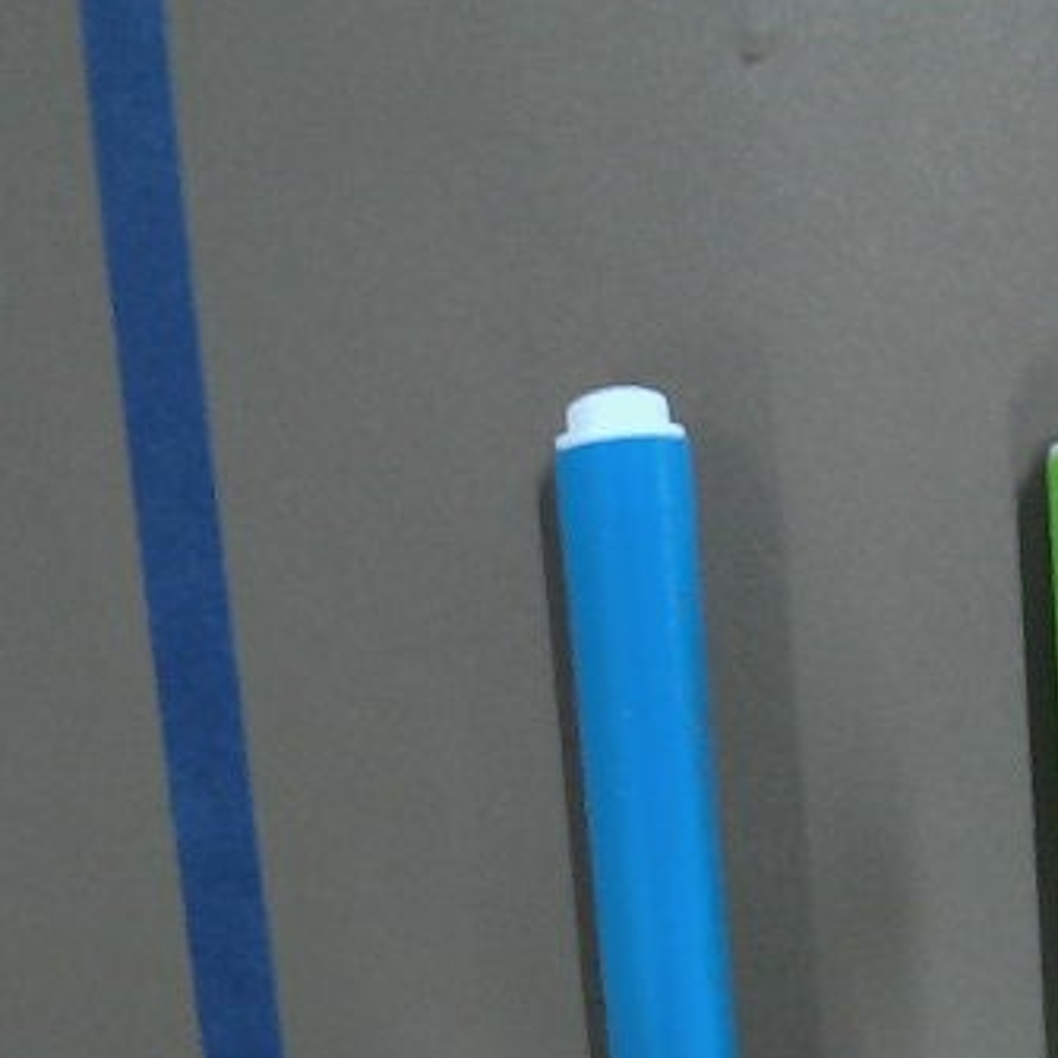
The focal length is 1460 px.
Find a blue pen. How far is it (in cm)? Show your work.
Location: (623, 453)
Edges: (600, 954), (723, 944)
Span in pixels = √((723 - 600)² + (954 - 944)²) = 123 px
True span ≈ 1.4 cm
Depth = focal length · true span / span in pixels = 1460 · 1.4 / 123 = 16.6 cm
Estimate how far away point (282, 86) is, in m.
0.172
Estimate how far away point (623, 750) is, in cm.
16.5
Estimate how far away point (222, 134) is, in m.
0.172
